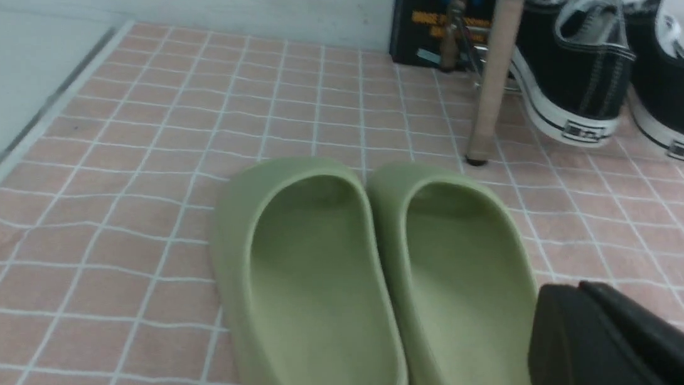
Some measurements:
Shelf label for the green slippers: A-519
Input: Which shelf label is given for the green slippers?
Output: The green slippers go to the shelf labelled A-519.
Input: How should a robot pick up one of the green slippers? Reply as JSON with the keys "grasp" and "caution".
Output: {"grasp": "pinch the top edge of the strap at the opening", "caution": "avoid catching the other slipper right beside it"}
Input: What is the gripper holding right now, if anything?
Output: Nothing that can be seen
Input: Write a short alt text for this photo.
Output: A pair of green slippers sits on a tiled surface, with dark shoes and a rack leg behind them.
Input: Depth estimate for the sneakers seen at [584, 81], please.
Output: 43.4 cm
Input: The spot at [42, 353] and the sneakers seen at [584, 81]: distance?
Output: 41.3 cm
